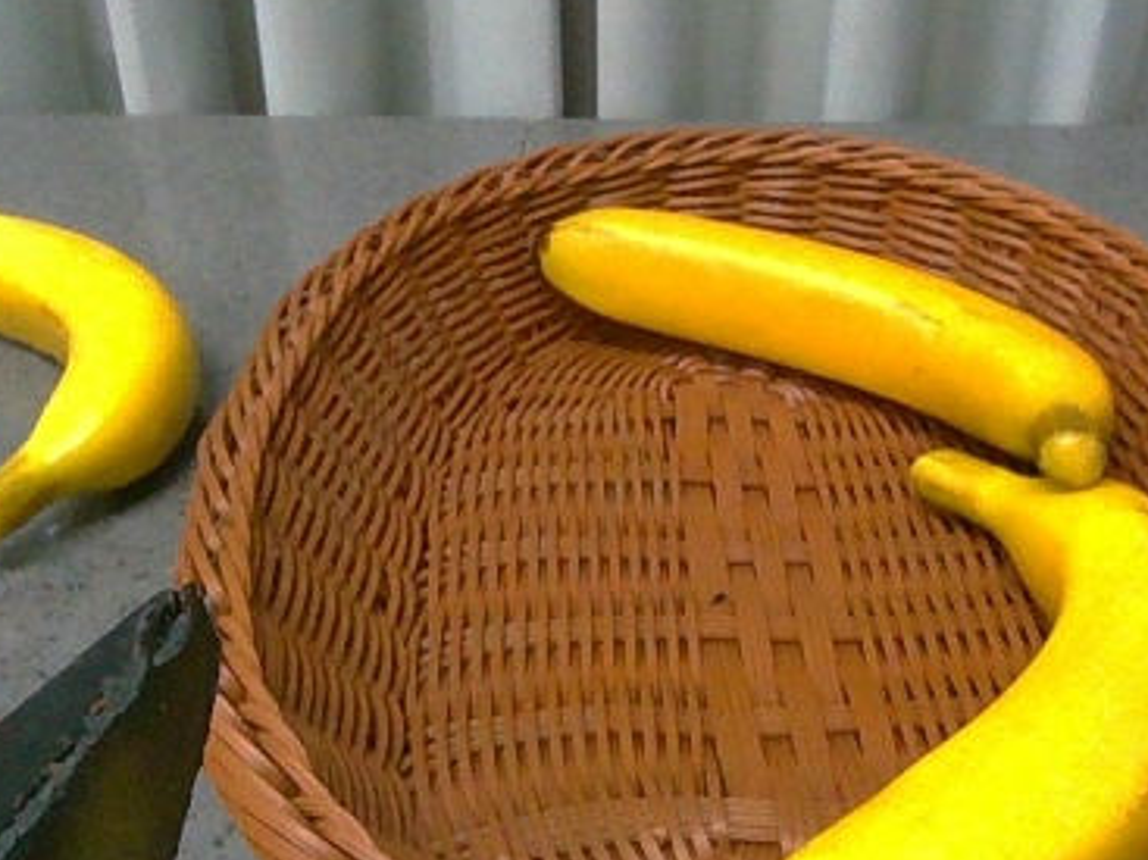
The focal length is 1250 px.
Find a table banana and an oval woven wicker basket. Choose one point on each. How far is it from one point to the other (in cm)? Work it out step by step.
Table banana: pixel (874, 323), depth ~ 36.5 cm
Oval woven wicker basket: pixel (595, 605), depth ~ 31.2 cm
Offset across the image ~ 10.8 cm
Depth offset = 36.5 - 31.2 = 5.3 cm
Straight-line distance = sqrt(offset across the image**2 + depth offset**2) = sqrt(10.8**2 + 5.3**2) = 12.0 cm
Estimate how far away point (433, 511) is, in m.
0.340
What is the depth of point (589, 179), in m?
0.416
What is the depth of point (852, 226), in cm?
42.0
